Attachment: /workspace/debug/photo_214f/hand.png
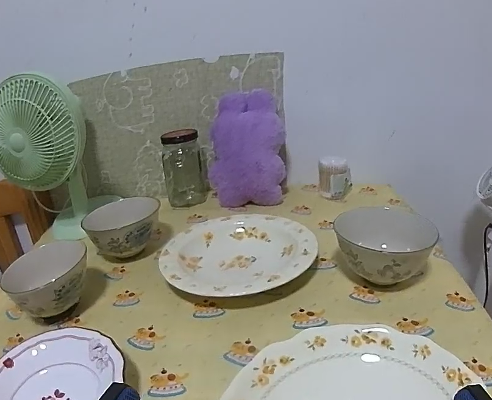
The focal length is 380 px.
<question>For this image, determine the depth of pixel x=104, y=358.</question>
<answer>0.320 m</answer>
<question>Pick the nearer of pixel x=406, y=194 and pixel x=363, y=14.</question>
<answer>Pixel x=363, y=14</answer>
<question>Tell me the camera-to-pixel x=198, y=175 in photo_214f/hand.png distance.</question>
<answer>0.712 m</answer>
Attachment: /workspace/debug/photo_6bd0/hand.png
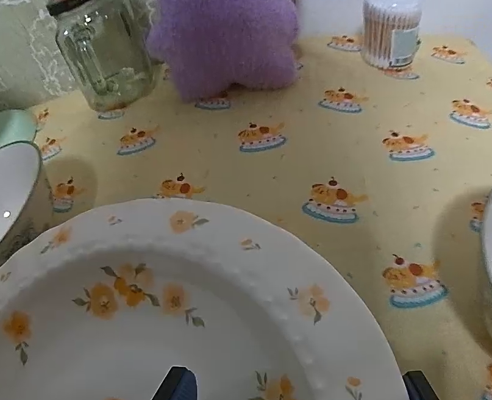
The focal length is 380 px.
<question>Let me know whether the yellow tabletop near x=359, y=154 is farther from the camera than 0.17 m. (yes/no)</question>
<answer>Yes</answer>
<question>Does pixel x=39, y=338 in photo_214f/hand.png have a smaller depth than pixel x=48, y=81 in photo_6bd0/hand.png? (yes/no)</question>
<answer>Yes</answer>
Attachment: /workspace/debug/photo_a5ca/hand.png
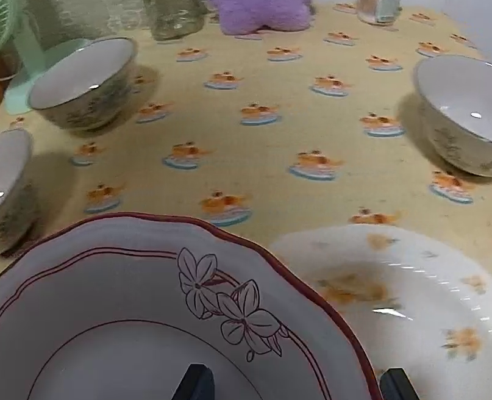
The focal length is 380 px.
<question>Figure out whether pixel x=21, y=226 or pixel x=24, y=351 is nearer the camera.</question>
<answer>Pixel x=24, y=351</answer>
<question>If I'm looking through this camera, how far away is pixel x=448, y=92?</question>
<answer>0.286 m</answer>
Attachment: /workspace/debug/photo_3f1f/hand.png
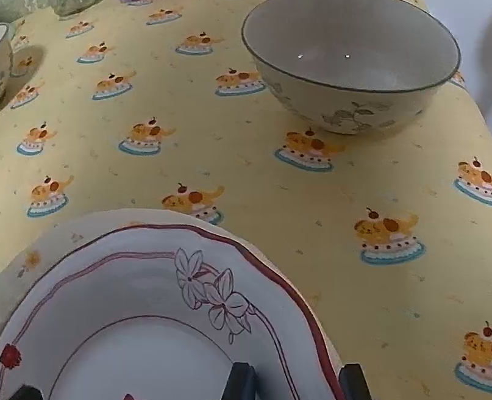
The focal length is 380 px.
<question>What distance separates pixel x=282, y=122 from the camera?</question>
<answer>0.254 m</answer>
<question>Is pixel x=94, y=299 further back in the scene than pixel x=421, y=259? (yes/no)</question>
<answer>No</answer>
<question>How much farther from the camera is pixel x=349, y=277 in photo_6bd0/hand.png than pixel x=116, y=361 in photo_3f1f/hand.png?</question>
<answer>0.068 m</answer>
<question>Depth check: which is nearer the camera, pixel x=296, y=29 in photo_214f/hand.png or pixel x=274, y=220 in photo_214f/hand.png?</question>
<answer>Pixel x=274, y=220 in photo_214f/hand.png</answer>
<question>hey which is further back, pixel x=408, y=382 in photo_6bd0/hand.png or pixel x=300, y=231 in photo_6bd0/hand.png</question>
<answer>Pixel x=300, y=231 in photo_6bd0/hand.png</answer>
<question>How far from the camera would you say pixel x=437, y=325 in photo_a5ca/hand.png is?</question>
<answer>0.187 m</answer>
